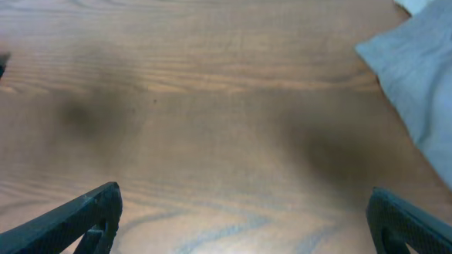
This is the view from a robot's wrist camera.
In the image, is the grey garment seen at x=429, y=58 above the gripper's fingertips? yes
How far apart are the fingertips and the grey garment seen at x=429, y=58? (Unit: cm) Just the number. 38.0
